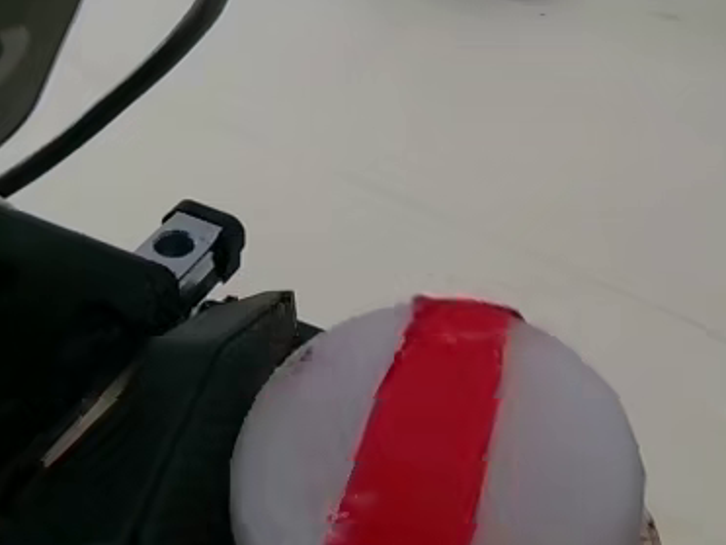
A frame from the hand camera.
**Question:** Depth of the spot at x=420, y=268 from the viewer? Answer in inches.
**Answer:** Roughly 13.8 inches.

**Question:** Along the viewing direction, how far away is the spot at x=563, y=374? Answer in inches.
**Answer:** Roughly 3.0 inches.

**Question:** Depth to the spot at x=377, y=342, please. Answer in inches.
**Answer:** Roughly 3.2 inches.

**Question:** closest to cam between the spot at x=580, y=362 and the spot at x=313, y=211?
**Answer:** The spot at x=580, y=362.

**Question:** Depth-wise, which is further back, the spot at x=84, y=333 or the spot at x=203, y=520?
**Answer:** The spot at x=84, y=333.

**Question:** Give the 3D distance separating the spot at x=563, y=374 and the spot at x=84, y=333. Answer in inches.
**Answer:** Roughly 2.9 inches.

